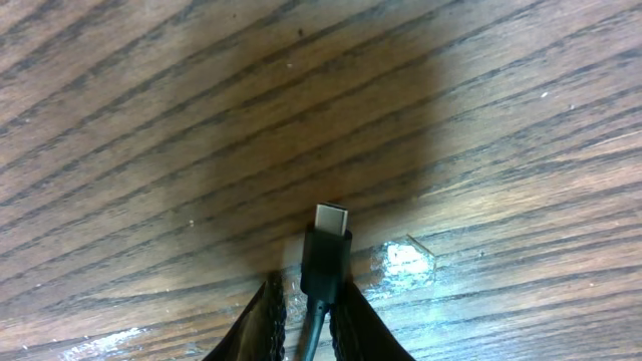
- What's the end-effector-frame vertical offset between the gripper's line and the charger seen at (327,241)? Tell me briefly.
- The charger seen at (327,241) is 2.2 centimeters up.
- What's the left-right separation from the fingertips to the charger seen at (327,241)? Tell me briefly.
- 0.3 centimeters right, approximately.
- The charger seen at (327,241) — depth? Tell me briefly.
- It's about 8.3 centimeters away.
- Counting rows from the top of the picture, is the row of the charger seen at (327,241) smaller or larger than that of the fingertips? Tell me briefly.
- The row number is smaller for the charger seen at (327,241).
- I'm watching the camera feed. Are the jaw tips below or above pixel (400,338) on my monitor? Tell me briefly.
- In the image, the jaw tips are above pixel (400,338).
